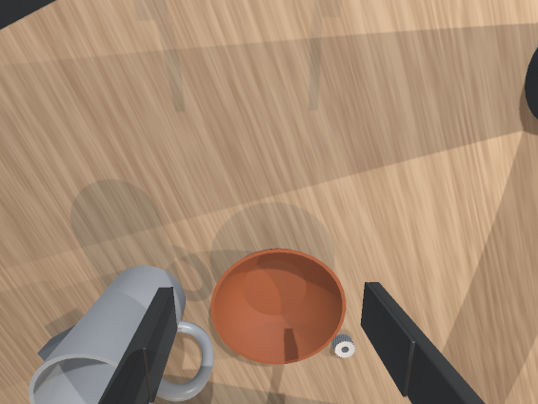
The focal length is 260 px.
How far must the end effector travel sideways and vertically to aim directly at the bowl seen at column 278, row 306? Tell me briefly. 2.3 cm right and 8.8 cm down.
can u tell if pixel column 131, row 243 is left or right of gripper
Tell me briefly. Hmm, left.
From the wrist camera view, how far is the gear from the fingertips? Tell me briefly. About 18.9 cm from the gear.
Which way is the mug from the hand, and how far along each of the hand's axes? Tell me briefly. Go 9.8 cm left, 4.9 cm down and 2.8 cm forward.
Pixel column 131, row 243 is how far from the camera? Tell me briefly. Pixel column 131, row 243 sits about 24.2 cm away.
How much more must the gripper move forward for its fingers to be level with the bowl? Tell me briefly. Around 11.2 cm forward.
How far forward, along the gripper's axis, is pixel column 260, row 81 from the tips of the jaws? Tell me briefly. It's 11.5 cm.
